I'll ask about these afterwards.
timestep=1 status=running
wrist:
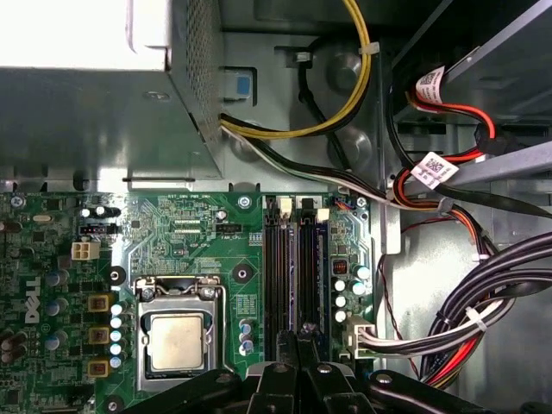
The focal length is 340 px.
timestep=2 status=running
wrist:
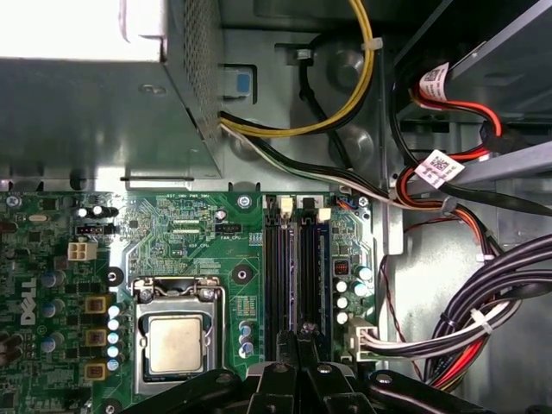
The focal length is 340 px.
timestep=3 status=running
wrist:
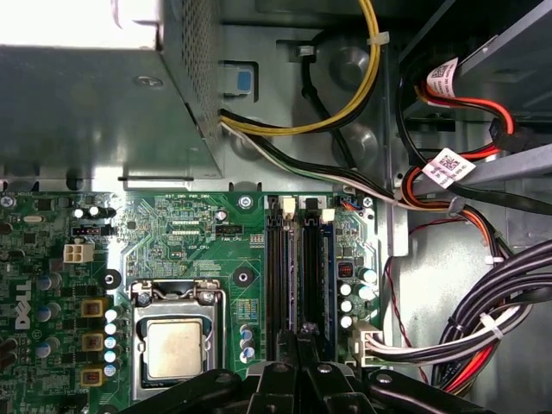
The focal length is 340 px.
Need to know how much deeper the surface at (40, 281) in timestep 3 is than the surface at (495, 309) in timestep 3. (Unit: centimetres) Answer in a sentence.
From the camera, the surface at (40, 281) in timestep 3 is more distant than the surface at (495, 309) in timestep 3 by 3.5 centimetres.
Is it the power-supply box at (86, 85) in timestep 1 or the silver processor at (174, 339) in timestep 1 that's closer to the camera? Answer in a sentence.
Depth-wise, of the power-supply box at (86, 85) in timestep 1 and the silver processor at (174, 339) in timestep 1, the nearer is the power-supply box.
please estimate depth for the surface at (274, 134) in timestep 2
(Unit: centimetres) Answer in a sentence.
As far as I can tell, the surface at (274, 134) in timestep 2 is 18.0 centimetres from the camera.
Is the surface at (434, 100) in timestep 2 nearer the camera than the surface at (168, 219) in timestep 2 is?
yes
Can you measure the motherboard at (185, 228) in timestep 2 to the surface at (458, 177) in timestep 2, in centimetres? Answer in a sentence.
The estimated distance from the surface at (458, 177) in timestep 2 to the motherboard at (185, 228) in timestep 2 is 14.4 centimetres.
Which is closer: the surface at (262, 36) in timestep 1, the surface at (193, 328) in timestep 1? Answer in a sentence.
When the surface at (262, 36) in timestep 1 and the surface at (193, 328) in timestep 1 are compared by distance to the camera, the closer is the surface at (193, 328) in timestep 1.
